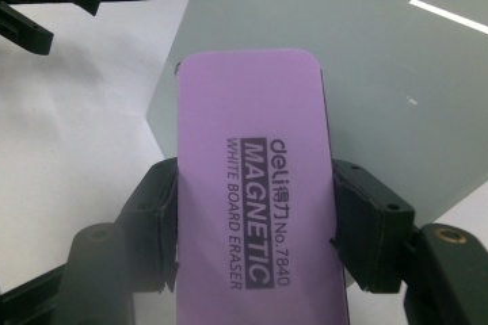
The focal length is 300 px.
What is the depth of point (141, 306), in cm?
16.9
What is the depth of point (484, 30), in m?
0.10
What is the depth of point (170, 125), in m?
0.24
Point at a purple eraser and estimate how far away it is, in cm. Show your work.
Location: (260, 272)
Edges: (179, 187), (332, 187)
Size in pixels = 332 − 179 = 153 px
True size ≈ 4.3 cm
Distance = focal length × true size / size in pixels = 300 × 4.3 / 153 = 8.4 cm
